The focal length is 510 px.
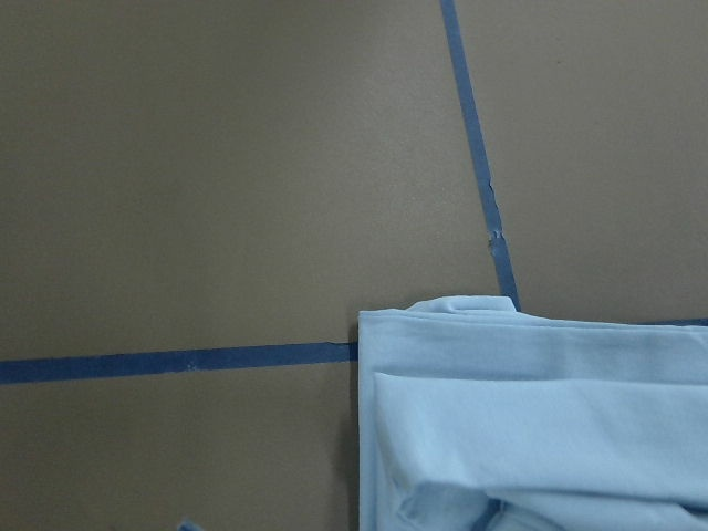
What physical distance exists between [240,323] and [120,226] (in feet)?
0.253

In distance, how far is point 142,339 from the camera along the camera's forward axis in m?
0.239

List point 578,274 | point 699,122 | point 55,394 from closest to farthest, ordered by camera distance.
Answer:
point 55,394, point 578,274, point 699,122

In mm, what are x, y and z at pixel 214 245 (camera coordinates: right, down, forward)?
(-71, -12, 260)

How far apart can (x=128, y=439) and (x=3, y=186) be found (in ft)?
0.454

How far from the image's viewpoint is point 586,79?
347mm

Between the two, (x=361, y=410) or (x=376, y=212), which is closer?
(x=361, y=410)

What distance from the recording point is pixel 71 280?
24.1 cm

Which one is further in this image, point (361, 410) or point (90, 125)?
point (90, 125)

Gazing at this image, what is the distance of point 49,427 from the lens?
0.220 metres

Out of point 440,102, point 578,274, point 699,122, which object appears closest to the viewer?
point 578,274

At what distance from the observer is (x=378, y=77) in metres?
0.313

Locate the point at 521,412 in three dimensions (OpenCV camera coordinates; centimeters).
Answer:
(8.1, 6.9, 24.9)

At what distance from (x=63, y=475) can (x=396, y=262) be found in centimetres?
18.0

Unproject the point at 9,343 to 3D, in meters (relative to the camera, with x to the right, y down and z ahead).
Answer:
(-0.153, 0.033, 0.228)

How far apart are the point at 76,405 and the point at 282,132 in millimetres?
171

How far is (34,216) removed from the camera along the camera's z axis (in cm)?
24.8

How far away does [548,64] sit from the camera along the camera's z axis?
1.129 feet

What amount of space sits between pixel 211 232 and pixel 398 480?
0.149m

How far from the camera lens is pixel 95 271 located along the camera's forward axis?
24.4cm

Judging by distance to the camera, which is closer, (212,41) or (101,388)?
(101,388)

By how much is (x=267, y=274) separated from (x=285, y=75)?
0.123 m

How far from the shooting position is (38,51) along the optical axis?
278 millimetres
